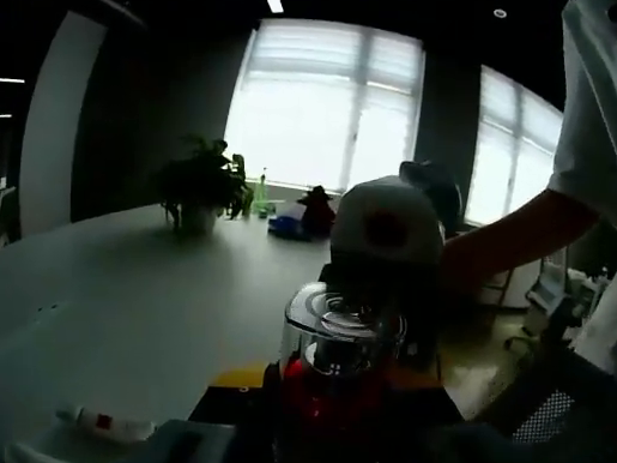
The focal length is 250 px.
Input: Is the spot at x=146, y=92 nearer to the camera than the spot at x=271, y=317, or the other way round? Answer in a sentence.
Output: Of the spot at x=271, y=317 and the spot at x=146, y=92, the lower depth value goes to the spot at x=271, y=317.
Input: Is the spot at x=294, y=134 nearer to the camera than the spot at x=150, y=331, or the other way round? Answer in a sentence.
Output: Of the spot at x=150, y=331 and the spot at x=294, y=134, the lower depth value goes to the spot at x=150, y=331.
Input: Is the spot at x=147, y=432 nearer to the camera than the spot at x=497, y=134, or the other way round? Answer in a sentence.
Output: Of the spot at x=497, y=134 and the spot at x=147, y=432, the lower depth value goes to the spot at x=147, y=432.
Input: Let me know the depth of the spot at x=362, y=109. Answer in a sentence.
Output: From where the picture was taken, the spot at x=362, y=109 is about 2.15 m away.
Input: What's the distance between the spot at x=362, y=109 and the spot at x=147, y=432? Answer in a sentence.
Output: Going straight from the spot at x=362, y=109 to the spot at x=147, y=432 covers 2.49 m.
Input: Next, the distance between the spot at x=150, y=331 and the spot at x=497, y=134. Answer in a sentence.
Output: The Euclidean distance from the spot at x=150, y=331 to the spot at x=497, y=134 measures 3.01 m.
